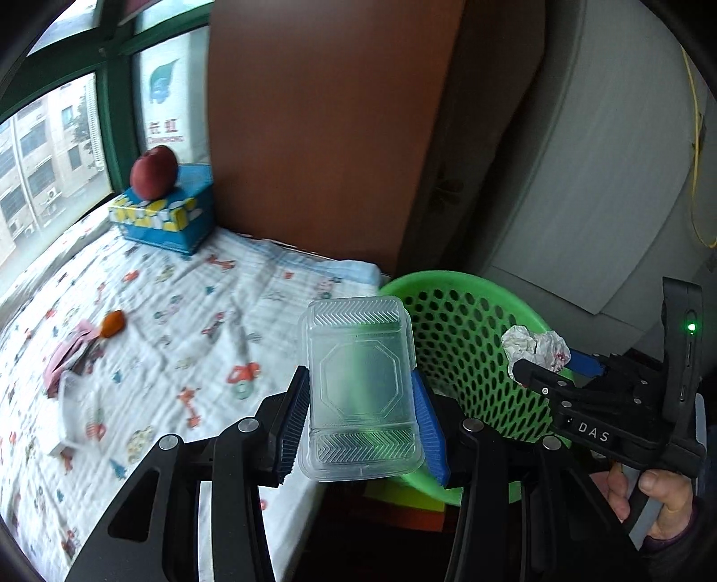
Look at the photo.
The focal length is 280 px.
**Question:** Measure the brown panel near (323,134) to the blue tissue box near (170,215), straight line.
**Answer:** 0.237 m.

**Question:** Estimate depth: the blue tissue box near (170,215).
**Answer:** 0.308 m.

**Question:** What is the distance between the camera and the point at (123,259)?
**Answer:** 0.354 m.

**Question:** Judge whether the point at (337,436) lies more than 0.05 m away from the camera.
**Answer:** Yes.

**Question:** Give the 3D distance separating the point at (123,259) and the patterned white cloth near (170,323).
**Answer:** 0.218 m.

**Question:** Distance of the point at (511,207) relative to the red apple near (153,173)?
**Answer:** 0.649 m.

